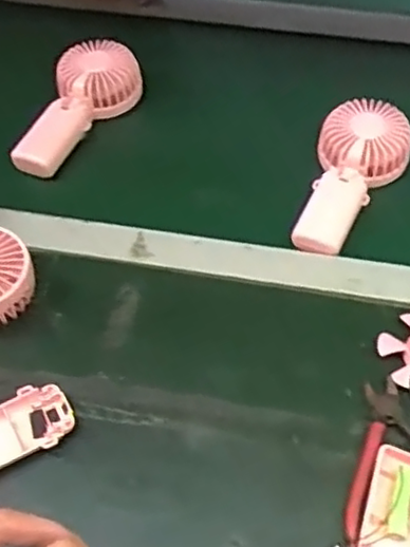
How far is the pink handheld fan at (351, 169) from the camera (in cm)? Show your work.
Opposite edges: (377, 100), (334, 255)
Actual span ≈ 15.6 cm
Span in the image = √((377 − 334)² + (255 − 100)²) = 161 px
Focal length ≈ 690 px
Depth = focal length × actual span / span in the image = 690 × 15.6 / 161 = 66.9 cm
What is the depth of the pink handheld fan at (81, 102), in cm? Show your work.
Opposite edges: (10, 157), (132, 52)
Actual span ≈ 17.5 cm
Span in the image = √((132 − 10)² + (157 − 52)²) = 161 px
Depth = focal length × actual span / span in the image = 690 × 17.5 / 161 = 75.0 cm
